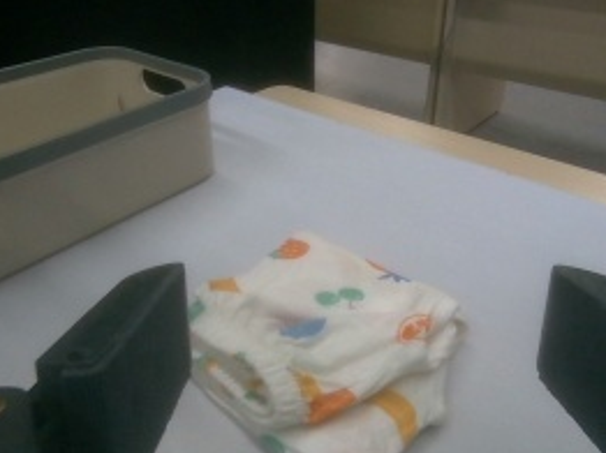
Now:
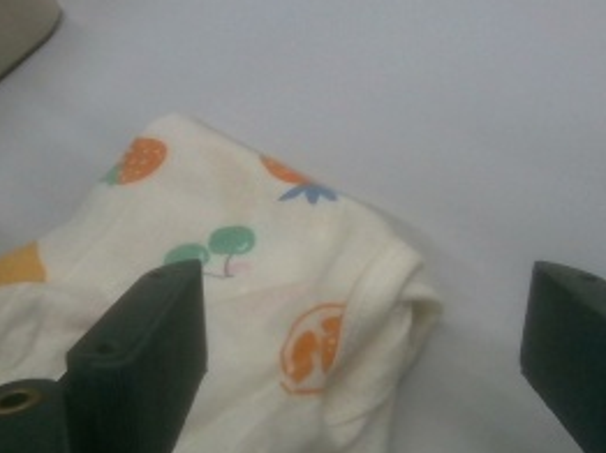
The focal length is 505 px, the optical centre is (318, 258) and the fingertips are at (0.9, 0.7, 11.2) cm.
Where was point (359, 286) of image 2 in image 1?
[433, 311]
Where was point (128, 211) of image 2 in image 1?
[287, 272]
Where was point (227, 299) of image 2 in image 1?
[355, 316]
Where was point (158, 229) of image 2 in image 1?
[308, 283]
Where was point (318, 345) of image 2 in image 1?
[415, 330]
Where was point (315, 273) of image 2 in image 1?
[404, 309]
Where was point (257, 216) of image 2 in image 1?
[365, 284]
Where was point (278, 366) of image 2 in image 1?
[396, 337]
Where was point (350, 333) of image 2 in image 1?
[433, 324]
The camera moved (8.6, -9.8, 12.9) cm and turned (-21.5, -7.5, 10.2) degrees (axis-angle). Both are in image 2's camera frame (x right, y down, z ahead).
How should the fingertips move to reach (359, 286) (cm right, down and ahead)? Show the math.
Match in image 1: (433, 311)
Lens distortion: small
Without the rotation = (433, 311) rotated by (21.5, 7.5, -10.2) degrees = (502, 87)
Disparity in y = 87 − 286 = -199 px
Pixels from centre = 87 − 258 = -171 px
Depth = (focal length × move down − pixels from centre × move ahead) ÷ disparity = (505 × (-9.8) − (-171) × 12.9) ÷ (-199) = (-4949 − (-2205.9)) ÷ (-199) = -2743.1 ÷ (-199) = 13.8 cm
Right of the camera = (x − centre x) × depth ÷ focal length = (359 − 318) × 13.8 ÷ 505 = 1.1 cm
Down from the camera = (y − centre y) × depth ÷ focal length = (286 − 258) × 13.8 ÷ 505 = 0.8 cm
Offset = (right, down, depth) − fingertips = (1.1, 0.8, 13.8) − (0.9, 0.7, 11.2) = (0.2, 0.1, 2.6) cm
Between the fingers? no
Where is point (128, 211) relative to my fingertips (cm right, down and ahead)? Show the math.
Match in image 1: (287, 272)
Lens distortion: small
Without the rotation = (287, 272) rotated by (21.5, 7.5, -10.2) degrees = (339, 75)
Disparity in x = 339 − 128 = 211 px
Pixels from centre = 339 − 318 = 21 px
Depth = (focal length × move right − pixels from centre × move ahead) ÷ disparity = (505 × 8.6 − 21 × 12.9) ÷ 211 = (4343 − 270.9) ÷ 211 = 4072.1 ÷ 211 = 19.3 cm
Right of the camera = (x − centre x) × depth ÷ focal length = (128 − 318) × 19.3 ÷ 505 = -7.3 cm
Down from the camera = (y − centre y) × depth ÷ focal length = (211 − 258) × 19.3 ÷ 505 = -1.8 cm
Offset = (right, down, depth) − fingertips = (-7.3, -1.8, 19.3) − (0.9, 0.7, 11.2) = (-8.2, -2.5, 8.1) cm
Between the fingers? no
